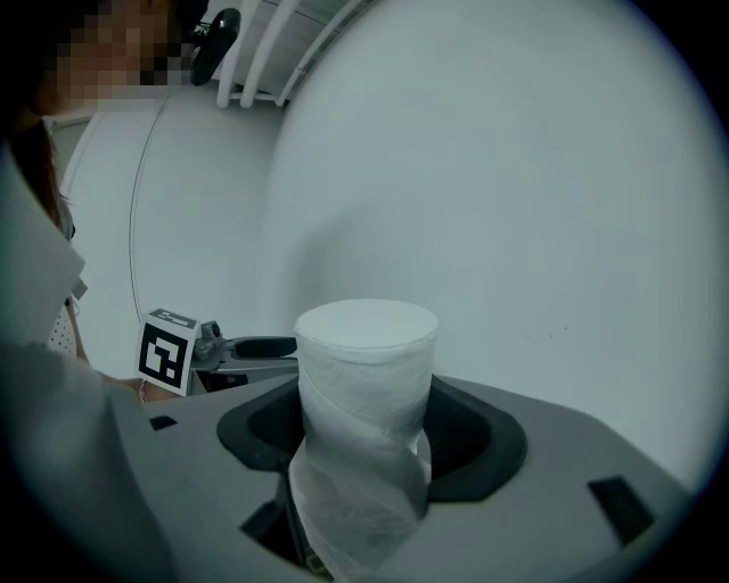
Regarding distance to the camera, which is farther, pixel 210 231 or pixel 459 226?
pixel 210 231

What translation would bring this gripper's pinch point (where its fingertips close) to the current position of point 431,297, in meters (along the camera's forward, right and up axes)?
(0.032, 0.062, 0.046)

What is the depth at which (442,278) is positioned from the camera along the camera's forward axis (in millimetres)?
131

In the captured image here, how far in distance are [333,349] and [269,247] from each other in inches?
27.97

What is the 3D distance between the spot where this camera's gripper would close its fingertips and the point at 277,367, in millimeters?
100

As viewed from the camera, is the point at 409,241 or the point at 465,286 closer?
the point at 465,286

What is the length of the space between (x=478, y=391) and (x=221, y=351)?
24.5cm

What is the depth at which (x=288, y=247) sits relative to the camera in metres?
0.429

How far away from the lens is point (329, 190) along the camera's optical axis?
10.52 inches

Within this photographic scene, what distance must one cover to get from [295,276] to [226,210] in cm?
84.4

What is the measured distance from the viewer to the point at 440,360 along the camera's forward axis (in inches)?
5.15

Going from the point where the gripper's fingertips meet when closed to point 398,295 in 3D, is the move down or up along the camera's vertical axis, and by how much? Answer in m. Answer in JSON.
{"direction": "up", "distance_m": 0.047}

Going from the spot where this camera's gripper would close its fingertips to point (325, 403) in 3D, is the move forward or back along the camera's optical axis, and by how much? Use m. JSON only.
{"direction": "back", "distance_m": 0.048}

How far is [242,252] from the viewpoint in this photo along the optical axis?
2.769 ft

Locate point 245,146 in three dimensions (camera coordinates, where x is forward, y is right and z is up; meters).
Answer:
(0.764, -0.762, 0.909)

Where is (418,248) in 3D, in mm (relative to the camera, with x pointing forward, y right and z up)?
(146, 47, 36)

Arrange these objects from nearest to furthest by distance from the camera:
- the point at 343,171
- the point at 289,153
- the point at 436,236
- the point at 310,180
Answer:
1. the point at 436,236
2. the point at 343,171
3. the point at 310,180
4. the point at 289,153

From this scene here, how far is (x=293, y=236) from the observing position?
40.4 cm

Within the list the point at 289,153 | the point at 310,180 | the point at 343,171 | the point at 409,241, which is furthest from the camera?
the point at 289,153

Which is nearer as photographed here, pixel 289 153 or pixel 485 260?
pixel 485 260

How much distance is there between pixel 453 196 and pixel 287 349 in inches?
11.05

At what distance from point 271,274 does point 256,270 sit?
0.423 m

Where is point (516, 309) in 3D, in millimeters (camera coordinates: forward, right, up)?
(90, 98, -13)

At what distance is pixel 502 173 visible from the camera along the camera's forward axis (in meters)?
0.089

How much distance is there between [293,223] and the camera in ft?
1.334

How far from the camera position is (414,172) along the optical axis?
0.145m

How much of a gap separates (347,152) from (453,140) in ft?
0.587
